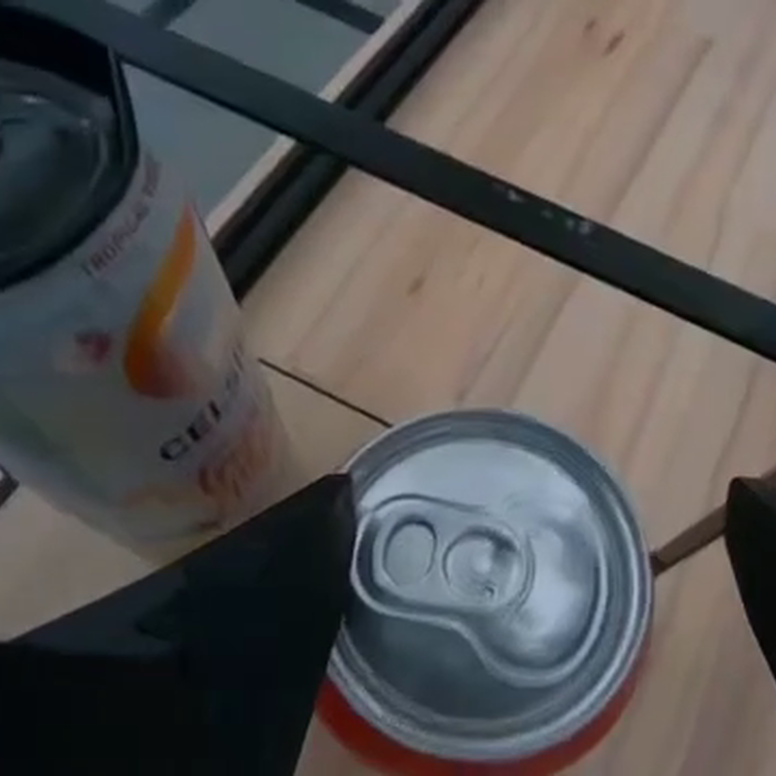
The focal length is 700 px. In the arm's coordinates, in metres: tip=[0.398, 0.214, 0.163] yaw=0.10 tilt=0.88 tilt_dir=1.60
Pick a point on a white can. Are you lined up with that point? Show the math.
White can: at (33, 281)
Spot straight below the gripper: (553, 518)
Offset right in the image ≈ -0.071 m
Offset up in the image ≈ 0.017 m
Image right, in the arm's axes = (cos(yaw), sin(yaw)) = (cos(0.10), sin(0.10)) = (0.995, 0.100)
Image up, in the arm's axes = (-sin(yaw), cos(yaw)) = (-0.100, 0.995)
Move = offset right × image right + offset up × image up = -0.071 × (0.995, 0.100) + 0.017 × (-0.100, 0.995) = (-0.072, 0.010) m
Goal = tip + move = (0.398, 0.214) + (-0.072, 0.010) = (0.326, 0.224) m
Length of the move = √((-0.072)² + 0.010²) = 0.073 m
Lined up (within 0.02 m)? 0.073 ≥ 0.02, so no
